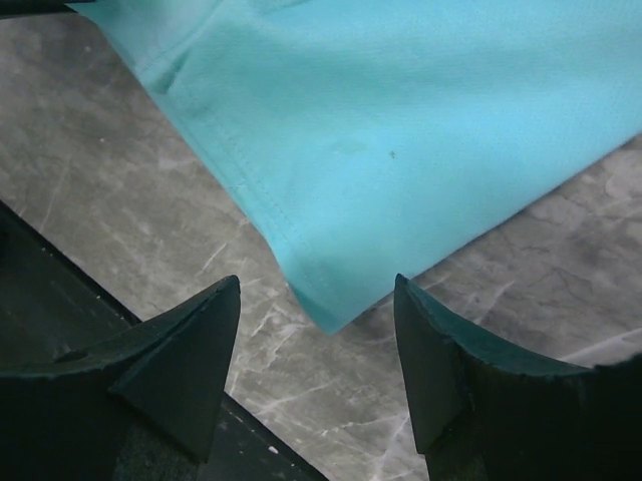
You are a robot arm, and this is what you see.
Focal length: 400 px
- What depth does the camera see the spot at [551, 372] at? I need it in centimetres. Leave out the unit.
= 6.0
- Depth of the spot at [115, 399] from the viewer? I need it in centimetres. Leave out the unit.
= 6.4
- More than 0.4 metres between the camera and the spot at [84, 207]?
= no
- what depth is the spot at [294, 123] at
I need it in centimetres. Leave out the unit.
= 16.6
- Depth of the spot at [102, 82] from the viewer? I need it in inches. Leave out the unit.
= 7.8
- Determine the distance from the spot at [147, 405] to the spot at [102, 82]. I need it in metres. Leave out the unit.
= 0.184
